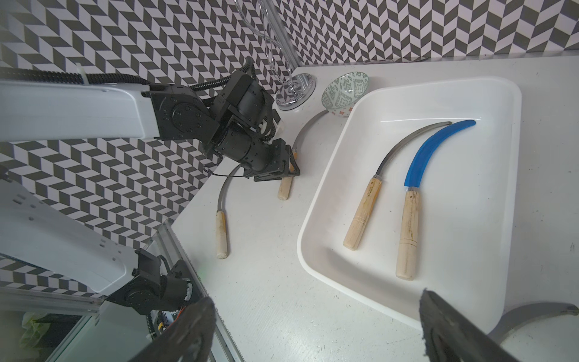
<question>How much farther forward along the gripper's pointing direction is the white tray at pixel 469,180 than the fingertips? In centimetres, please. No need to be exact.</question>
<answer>22 centimetres</answer>
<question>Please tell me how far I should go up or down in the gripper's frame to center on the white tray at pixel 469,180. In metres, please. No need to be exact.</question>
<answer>down 0.04 metres</answer>
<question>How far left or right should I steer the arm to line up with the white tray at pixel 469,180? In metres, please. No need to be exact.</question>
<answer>right 0.25 metres</answer>
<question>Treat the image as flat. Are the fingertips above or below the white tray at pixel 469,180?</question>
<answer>below</answer>
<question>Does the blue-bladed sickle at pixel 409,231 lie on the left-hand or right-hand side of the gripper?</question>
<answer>right</answer>
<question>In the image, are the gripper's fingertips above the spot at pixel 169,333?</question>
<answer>yes</answer>
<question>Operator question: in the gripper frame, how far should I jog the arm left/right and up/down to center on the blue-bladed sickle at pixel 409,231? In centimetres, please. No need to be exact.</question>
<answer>right 16 centimetres, down 10 centimetres</answer>
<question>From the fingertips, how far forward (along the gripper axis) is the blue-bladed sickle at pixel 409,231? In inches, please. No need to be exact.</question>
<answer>7 inches</answer>
